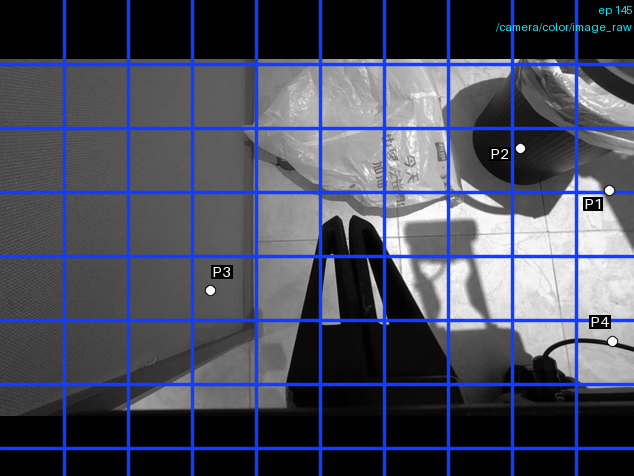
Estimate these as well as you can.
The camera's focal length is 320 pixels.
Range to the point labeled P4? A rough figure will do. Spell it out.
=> twenty-four inches
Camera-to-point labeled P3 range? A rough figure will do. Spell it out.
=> nineteen inches
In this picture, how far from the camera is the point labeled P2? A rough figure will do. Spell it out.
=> twenty-two inches
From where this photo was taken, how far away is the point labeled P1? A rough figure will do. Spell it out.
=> twenty-six inches
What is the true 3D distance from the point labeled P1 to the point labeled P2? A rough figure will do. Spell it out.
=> eleven inches
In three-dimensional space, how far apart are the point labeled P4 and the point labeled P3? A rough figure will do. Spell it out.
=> twenty-nine inches
